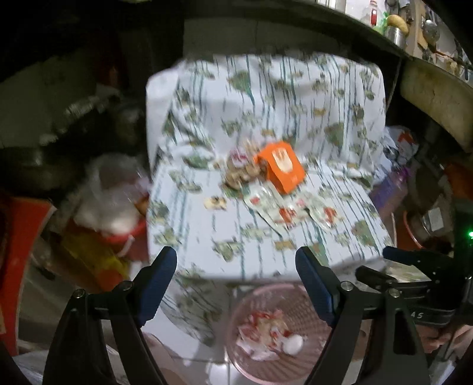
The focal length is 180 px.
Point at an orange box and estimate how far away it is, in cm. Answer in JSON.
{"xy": [284, 171], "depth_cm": 37.1}
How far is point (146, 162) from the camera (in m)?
0.514
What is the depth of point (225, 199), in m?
0.377
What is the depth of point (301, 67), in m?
0.355
